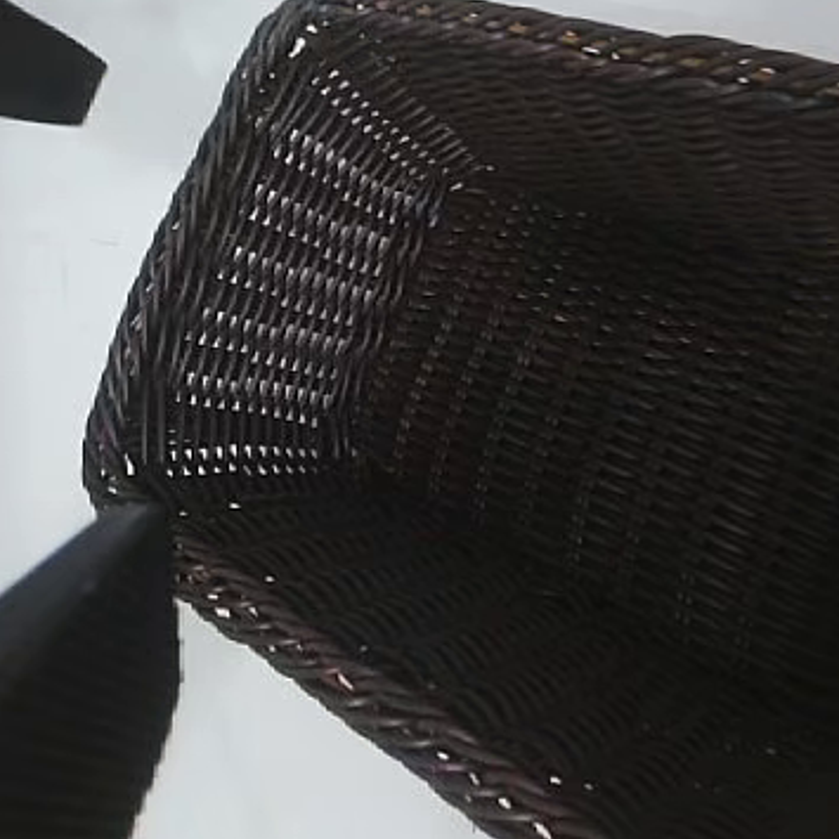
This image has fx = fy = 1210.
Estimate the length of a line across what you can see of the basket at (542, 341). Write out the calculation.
Actual size ≈ 19.2 cm
Edge pixels: (480, 824), (717, 42)
Size in the image = √((717 − 480)² + (824 − 42)²) = 817 px
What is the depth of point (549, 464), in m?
0.404
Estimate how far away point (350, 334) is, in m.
0.458
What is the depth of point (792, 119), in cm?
28.9
